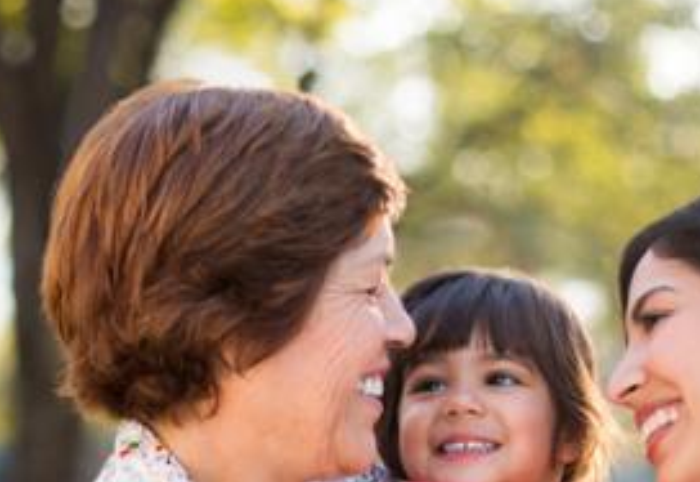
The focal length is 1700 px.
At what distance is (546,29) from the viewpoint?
17.7 m

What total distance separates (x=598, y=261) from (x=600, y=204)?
184cm

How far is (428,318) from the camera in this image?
9.88 feet

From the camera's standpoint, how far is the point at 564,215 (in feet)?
64.4

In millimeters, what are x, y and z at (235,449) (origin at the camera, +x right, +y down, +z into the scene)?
(-175, 319, 2590)

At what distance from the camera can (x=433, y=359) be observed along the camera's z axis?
9.83ft

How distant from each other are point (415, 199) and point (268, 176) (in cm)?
1679

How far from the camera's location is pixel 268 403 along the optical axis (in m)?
2.54

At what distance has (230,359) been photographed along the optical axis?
2.52 m

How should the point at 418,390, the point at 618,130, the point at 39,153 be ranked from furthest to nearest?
1. the point at 618,130
2. the point at 39,153
3. the point at 418,390

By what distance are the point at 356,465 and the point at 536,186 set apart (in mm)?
16981

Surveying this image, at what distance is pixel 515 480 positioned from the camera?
2.91m

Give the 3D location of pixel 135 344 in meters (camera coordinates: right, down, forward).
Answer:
(-0.32, 0.15, 2.49)

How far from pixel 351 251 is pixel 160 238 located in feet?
1.00

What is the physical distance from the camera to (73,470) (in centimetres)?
913

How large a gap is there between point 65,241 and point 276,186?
1.09ft

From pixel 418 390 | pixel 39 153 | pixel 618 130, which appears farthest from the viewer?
pixel 618 130

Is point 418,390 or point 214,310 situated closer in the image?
point 214,310

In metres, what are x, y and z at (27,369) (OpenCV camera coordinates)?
(-1.73, 0.69, 8.99)

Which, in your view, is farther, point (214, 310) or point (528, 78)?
point (528, 78)

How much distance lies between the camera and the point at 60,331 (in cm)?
263

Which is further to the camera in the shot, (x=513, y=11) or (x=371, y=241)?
(x=513, y=11)

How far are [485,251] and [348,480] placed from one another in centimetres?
1827
